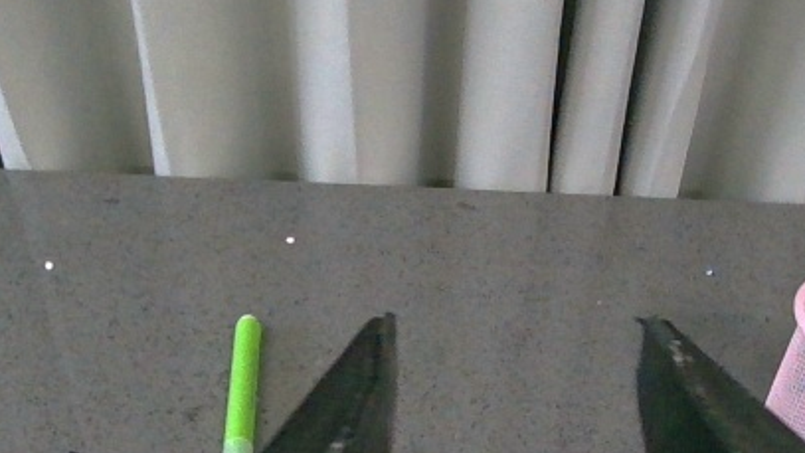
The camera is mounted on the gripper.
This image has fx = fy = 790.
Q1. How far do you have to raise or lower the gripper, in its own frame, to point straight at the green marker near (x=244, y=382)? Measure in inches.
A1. 10.0 in down.

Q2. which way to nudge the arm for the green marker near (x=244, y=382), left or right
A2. Left.

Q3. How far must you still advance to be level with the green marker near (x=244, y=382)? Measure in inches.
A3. 10.0 in.

